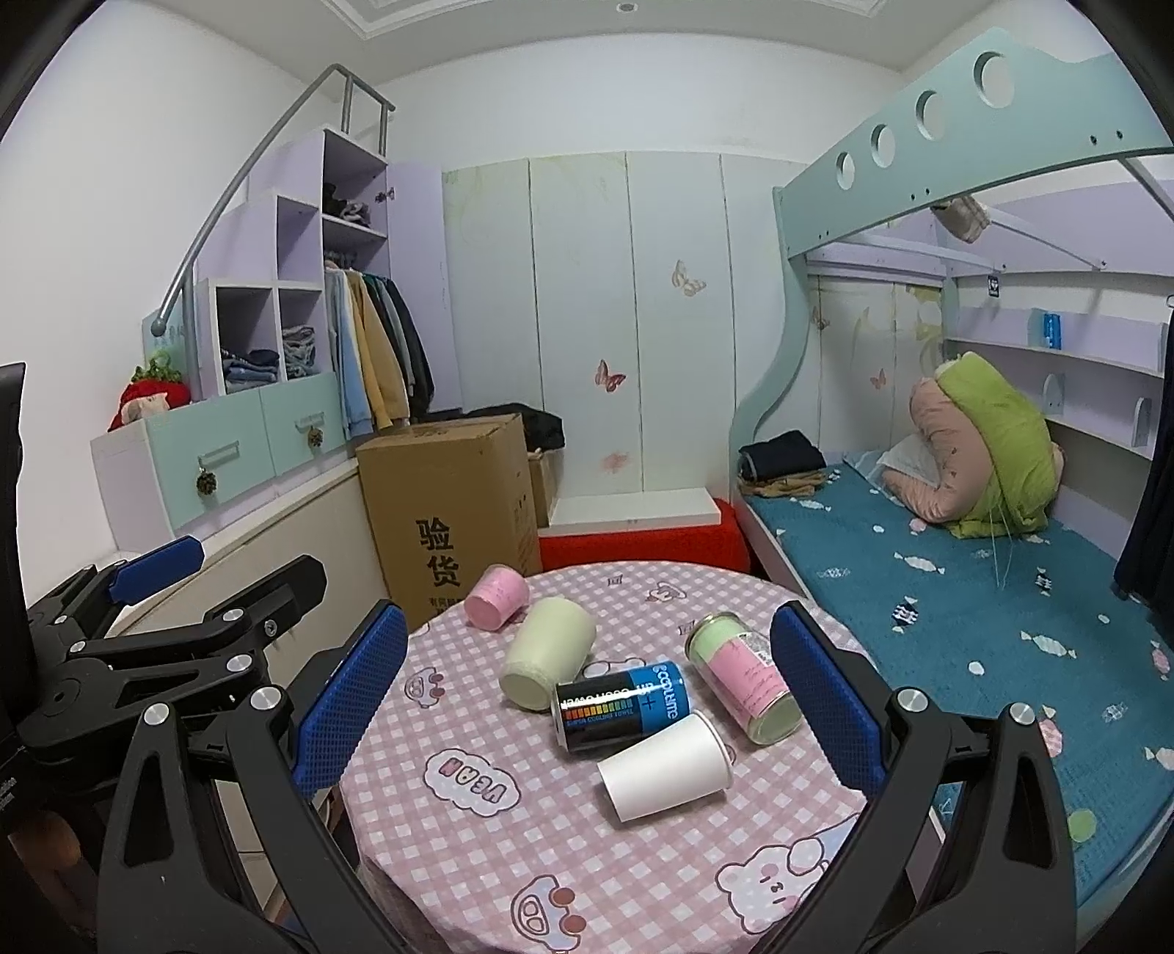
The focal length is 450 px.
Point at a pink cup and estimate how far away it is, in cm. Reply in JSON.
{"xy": [499, 594], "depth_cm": 54.6}
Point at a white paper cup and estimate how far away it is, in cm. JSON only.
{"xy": [682, 763], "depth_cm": 27.0}
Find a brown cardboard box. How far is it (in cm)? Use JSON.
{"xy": [446, 492], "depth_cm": 119.6}
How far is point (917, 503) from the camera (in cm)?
127.2
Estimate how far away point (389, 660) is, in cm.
9.7
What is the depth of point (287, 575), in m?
0.12
